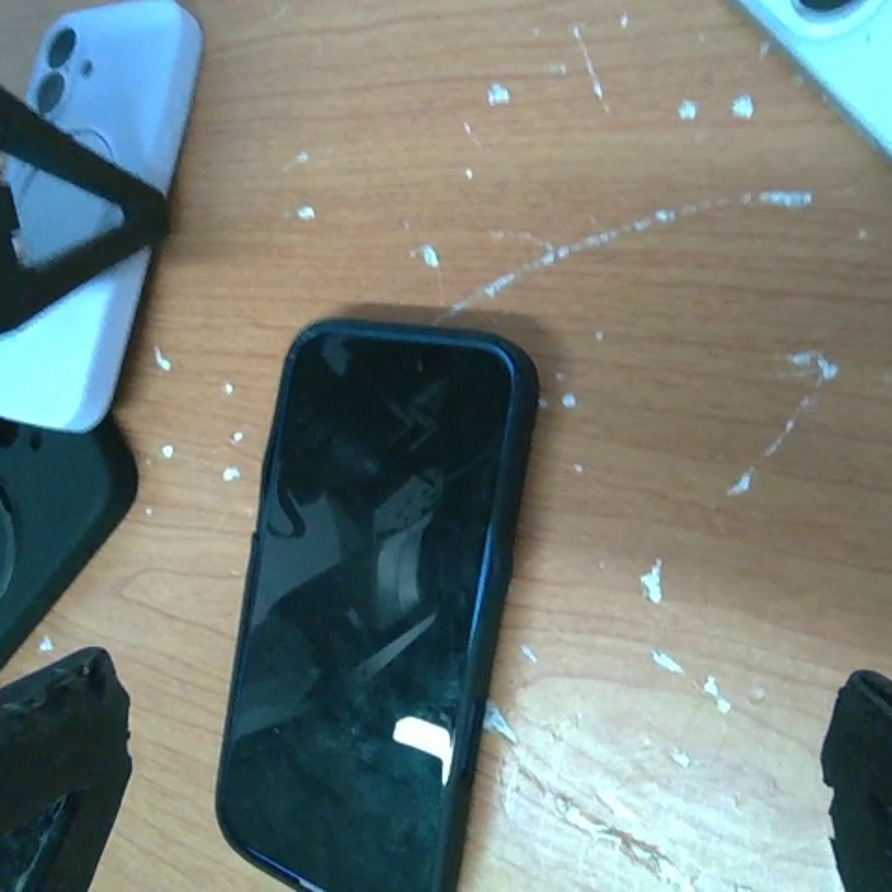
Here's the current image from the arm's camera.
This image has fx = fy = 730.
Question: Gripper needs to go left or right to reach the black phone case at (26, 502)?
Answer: Left.

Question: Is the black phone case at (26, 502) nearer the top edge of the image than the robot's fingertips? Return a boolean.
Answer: True.

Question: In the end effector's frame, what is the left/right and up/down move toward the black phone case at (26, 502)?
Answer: 16.0 cm to the left, then 6.4 cm down.

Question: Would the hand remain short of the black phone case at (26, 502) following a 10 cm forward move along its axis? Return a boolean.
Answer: True

